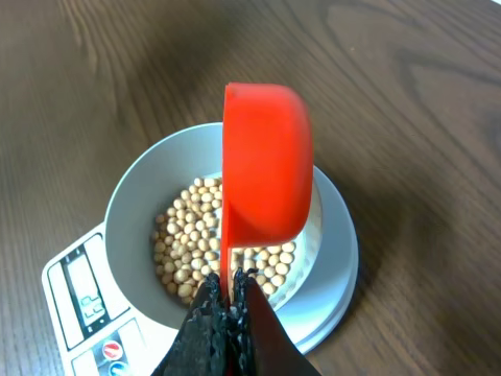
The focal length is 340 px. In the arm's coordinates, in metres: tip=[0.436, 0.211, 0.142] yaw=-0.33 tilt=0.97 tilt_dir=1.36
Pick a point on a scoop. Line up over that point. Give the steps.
Scoop: pixel (267, 139)
Where the gripper would land: (259, 353)
Error right in the image ≈ 0.018 m
Error up in the image ≈ 0.049 m
Image right, in the arm's axes = (cos(yaw), sin(yaw)) = (cos(-0.33), sin(-0.33)) = (0.946, -0.324)
Image up, in the arm's axes = (-sin(yaw), cos(yaw)) = (0.324, 0.946)
Move = error right * image right + error up * image up = 0.018 * (0.946, -0.324) + 0.049 * (0.324, 0.946) = (0.033, 0.041) m
Goal = tip + move = (0.436, 0.211) + (0.033, 0.041) = (0.469, 0.252) m
Length of the move = sqrt(0.033^2 + 0.041^2) = 0.053 m
Lined up already (within 0.02 m)? 0.053 >= 0.02, so no
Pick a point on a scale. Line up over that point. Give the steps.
Scale: pixel (114, 344)
Where the gripper would land: (259, 353)
Error right in the image ≈ -0.096 m
Error up in the image ≈ 0.005 m
Image right, in the arm's axes = (cos(yaw), sin(yaw)) = (cos(-0.33), sin(-0.33)) = (0.946, -0.324)
Image up, in the arm's axes = (-sin(yaw), cos(yaw)) = (0.324, 0.946)
Move = error right * image right + error up * image up = -0.096 * (0.946, -0.324) + 0.005 * (0.324, 0.946) = (-0.089, 0.036) m
Goal = tip + move = (0.436, 0.211) + (-0.089, 0.036) = (0.347, 0.247) m
Length of the move = sqrt((-0.089)^2 + 0.036^2) = 0.096 m
Lined up already (within 0.02 m)? 0.096 >= 0.02, so no
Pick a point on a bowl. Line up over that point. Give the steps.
Bowl: pixel (184, 158)
Where the gripper would land: (259, 353)
Error right in the image ≈ -0.038 m
Error up in the image ≈ 0.110 m
Image right, in the arm's axes = (cos(yaw), sin(yaw)) = (cos(-0.33), sin(-0.33)) = (0.946, -0.324)
Image up, in the arm's axes = (-sin(yaw), cos(yaw)) = (0.324, 0.946)
Move = error right * image right + error up * image up = -0.038 * (0.946, -0.324) + 0.110 * (0.324, 0.946) = (0.000, 0.116) m
Goal = tip + move = (0.436, 0.211) + (0.000, 0.116) = (0.436, 0.327) m
Length of the move = sqrt(0.000^2 + 0.116^2) = 0.116 m
Lined up already (within 0.02 m)? 0.116 >= 0.02, so no
